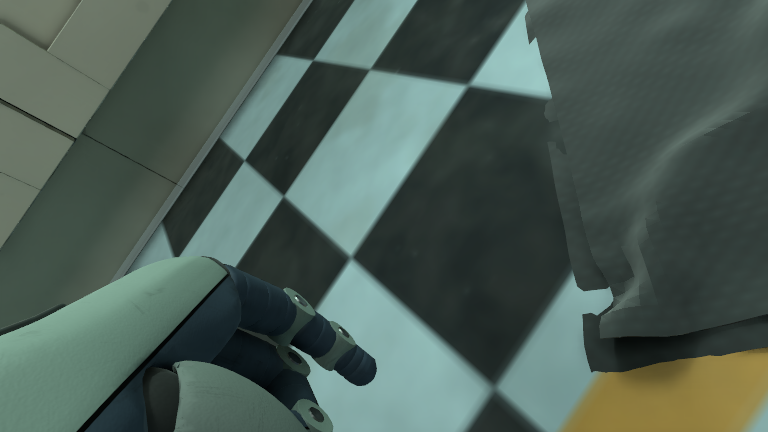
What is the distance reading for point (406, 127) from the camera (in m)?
0.368

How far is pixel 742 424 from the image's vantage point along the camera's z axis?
152mm

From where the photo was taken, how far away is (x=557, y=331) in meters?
0.208

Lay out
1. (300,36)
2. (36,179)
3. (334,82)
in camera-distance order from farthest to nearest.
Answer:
(300,36) → (36,179) → (334,82)

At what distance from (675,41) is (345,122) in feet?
0.905

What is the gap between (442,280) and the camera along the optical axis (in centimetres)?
26.8

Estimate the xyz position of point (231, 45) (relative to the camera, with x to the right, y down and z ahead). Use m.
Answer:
(-0.217, -0.243, 0.671)

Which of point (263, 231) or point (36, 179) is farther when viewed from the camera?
point (36, 179)

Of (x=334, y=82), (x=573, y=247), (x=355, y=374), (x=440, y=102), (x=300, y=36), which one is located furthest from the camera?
(x=300, y=36)

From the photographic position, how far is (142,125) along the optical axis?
0.649m

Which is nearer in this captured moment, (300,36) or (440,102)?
(440,102)

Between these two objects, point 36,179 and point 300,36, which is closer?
point 36,179

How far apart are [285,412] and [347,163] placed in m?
0.332

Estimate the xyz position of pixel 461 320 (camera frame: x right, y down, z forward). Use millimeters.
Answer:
(40, 55, 246)

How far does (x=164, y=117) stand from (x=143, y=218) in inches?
5.95

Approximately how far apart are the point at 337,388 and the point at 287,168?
10.24 inches

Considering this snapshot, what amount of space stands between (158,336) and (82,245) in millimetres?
697

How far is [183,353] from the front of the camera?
8.4 cm

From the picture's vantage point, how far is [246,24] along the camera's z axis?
2.205ft

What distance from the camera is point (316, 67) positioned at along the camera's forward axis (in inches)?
22.13

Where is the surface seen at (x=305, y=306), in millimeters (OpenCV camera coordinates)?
(-25, 29, 150)

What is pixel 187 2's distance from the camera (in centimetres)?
62.7

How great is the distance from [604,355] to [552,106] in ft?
0.479
